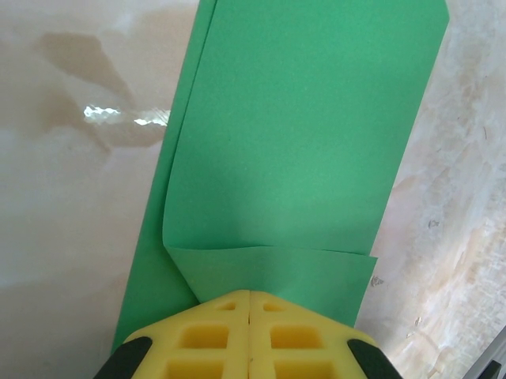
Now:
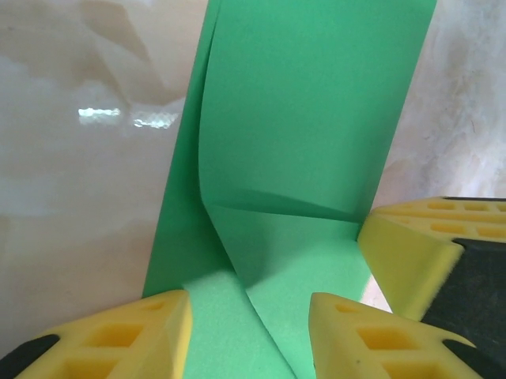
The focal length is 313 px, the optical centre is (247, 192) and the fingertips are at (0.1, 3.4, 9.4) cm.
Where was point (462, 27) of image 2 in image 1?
[476, 30]
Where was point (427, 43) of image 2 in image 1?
[440, 52]
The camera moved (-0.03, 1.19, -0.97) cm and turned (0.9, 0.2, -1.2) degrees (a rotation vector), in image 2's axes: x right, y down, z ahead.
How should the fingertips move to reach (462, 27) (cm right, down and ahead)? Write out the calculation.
Same point in image 1: (476, 30)
Lens distortion: small
Corrected for the turn = (476, 30) rotated by (-0.9, -0.2, 1.2) degrees = (476, 41)
Shift in x = 476 - 462 = 14 px
Pixels from centre = 476 - 247 = 229 px
Depth = (focal length * move right - pixels from centre * move ahead) / shift = (313 * (-0.03) - 229 * (-0.97)) / 14 = (-9.39 - (-222.13)) / 14 = 212.74 / 14 = 15.2 cm
Right of the camera: about 10.6 cm
Down from the camera: about -8.2 cm
Offset = (right, down, depth) - fingertips = (10.6, -8.2, 15.2) - (0.1, 3.4, 9.4) = (10.5, -11.6, 5.8) cm
Would closing now pinch that exact spot? no
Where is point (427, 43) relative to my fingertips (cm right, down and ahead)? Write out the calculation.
Same point in image 1: (440, 52)
Lens distortion: small
Corrected for the turn = (440, 52) rotated by (-0.9, -0.2, 1.2) degrees = (440, 62)
Shift in y = 62 - 43 = 19 px
Pixels from centre = 62 - 192 = -130 px
Depth = (focal length * move down - pixels from centre * move ahead) / shift = (313 * 1.19 - (-130) * (-0.97)) / 19 = (372.47 - 126.1) / 19 = 246.37 / 19 = 13.0 cm
Right of the camera = (x - centre x) * depth / focal length = (427 - 247) * 13.0 / 313 = 7.5 cm
Down from the camera = (y - centre y) * depth / focal length = (43 - 192) * 13.0 / 313 = -6.2 cm
Offset = (right, down, depth) - fingertips = (7.5, -6.2, 13.0) - (0.1, 3.4, 9.4) = (7.4, -9.6, 3.6) cm
Would closing now pinch that exact spot? no
